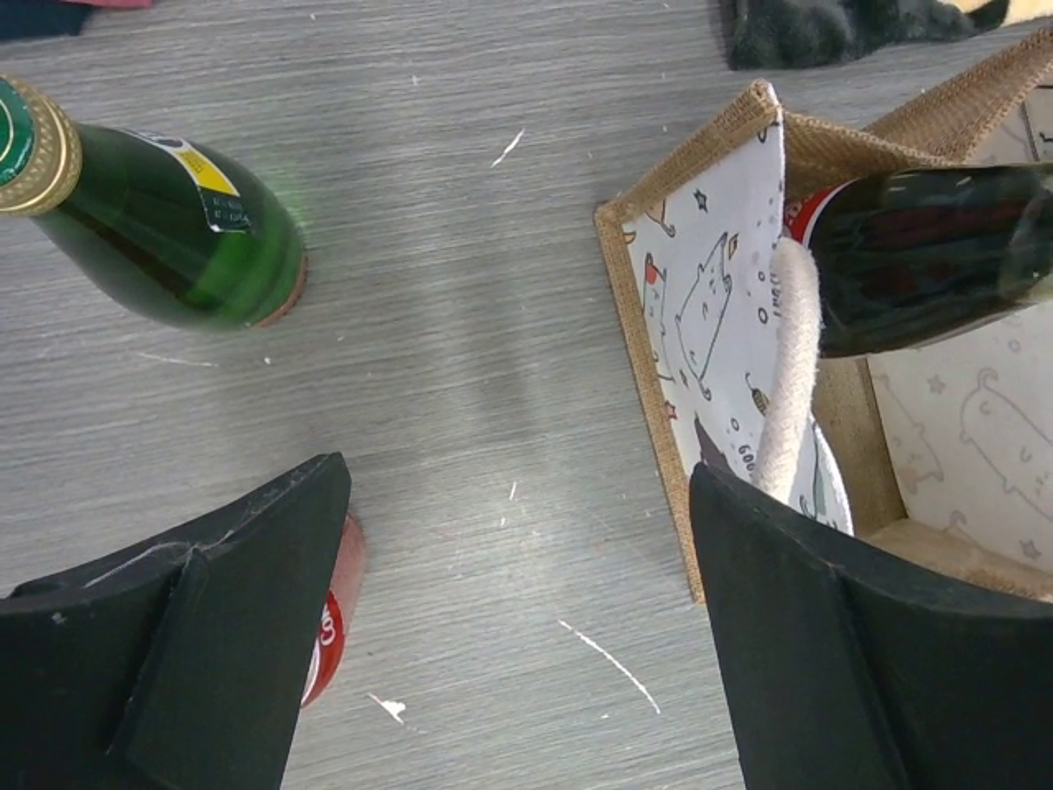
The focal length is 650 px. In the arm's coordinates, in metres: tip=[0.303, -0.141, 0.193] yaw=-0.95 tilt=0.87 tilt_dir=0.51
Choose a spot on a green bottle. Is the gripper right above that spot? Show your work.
Green bottle: at (170, 226)
Spot straight below the gripper: (472, 424)
Error right in the image ≈ -0.095 m
Error up in the image ≈ 0.063 m
Image right, in the arm's axes = (cos(yaw), sin(yaw)) = (cos(-0.95), sin(-0.95)) = (0.582, -0.813)
Image up, in the arm's axes = (-sin(yaw), cos(yaw)) = (0.813, 0.582)
Move = error right × image right + error up × image up = -0.095 × (0.582, -0.813) + 0.063 × (0.813, 0.582) = (-0.004, 0.114) m
New position = tip + move = (0.303, -0.141) + (-0.004, 0.114) = (0.299, -0.027) m
Distance to move = √((-0.004)² + 0.114²) = 0.114 m
Lined up (within 0.02 m)? 0.114 ≥ 0.02, so no
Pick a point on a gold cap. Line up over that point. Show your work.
Gold cap: at (38, 135)
Spot straight below the gripper: (472, 424)
Error right in the image ≈ -0.100 m
Error up in the image ≈ 0.069 m
Image right, in the arm's axes = (cos(yaw), sin(yaw)) = (cos(-0.95), sin(-0.95)) = (0.582, -0.813)
Image up, in the arm's axes = (-sin(yaw), cos(yaw)) = (0.813, 0.582)
Move = error right × image right + error up × image up = -0.100 × (0.582, -0.813) + 0.069 × (0.813, 0.582) = (-0.002, 0.121) m
New position = tip + move = (0.303, -0.141) + (-0.002, 0.121) = (0.301, -0.020) m
Distance to move = √((-0.002)² + 0.121²) = 0.121 m
Already lined up (within 0.02 m)? 0.121 ≥ 0.02, so no
